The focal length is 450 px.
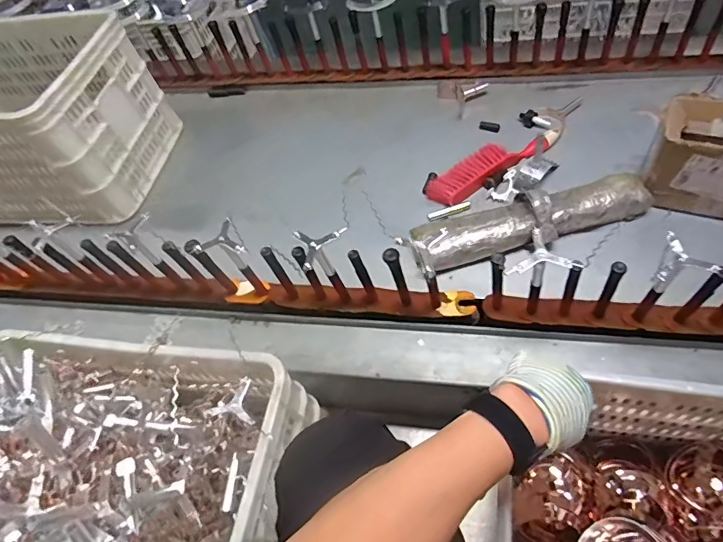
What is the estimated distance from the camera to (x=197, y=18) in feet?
3.571

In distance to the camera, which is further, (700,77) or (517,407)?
(700,77)

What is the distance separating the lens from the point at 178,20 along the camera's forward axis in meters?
1.100

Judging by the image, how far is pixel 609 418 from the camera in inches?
24.28

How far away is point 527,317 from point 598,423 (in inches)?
7.35

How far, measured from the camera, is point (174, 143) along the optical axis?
3.686 feet

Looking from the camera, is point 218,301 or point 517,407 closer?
point 517,407

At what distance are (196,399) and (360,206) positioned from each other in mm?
448

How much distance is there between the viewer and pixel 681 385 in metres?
0.501

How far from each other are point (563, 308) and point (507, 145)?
1.400 ft

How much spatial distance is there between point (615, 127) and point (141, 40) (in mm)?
1110

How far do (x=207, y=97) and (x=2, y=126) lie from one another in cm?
45.3

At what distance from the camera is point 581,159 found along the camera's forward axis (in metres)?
0.937

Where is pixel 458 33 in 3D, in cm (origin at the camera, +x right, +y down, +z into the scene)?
(20.8, -50.5, 94.1)

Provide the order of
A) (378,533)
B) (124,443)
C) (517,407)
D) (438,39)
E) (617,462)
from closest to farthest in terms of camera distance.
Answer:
(378,533)
(517,407)
(124,443)
(617,462)
(438,39)

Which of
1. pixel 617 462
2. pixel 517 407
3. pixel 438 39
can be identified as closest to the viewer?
pixel 517 407

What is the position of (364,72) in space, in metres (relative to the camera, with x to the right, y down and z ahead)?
(0.010, -0.471, 1.076)

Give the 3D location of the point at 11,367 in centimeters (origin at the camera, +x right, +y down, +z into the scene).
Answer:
(-48.2, 13.4, 68.2)

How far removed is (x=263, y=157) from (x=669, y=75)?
832mm

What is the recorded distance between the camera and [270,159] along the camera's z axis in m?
0.950

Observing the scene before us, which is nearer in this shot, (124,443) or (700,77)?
(124,443)

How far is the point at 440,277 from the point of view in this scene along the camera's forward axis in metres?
0.767

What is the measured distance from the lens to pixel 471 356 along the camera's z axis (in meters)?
0.687
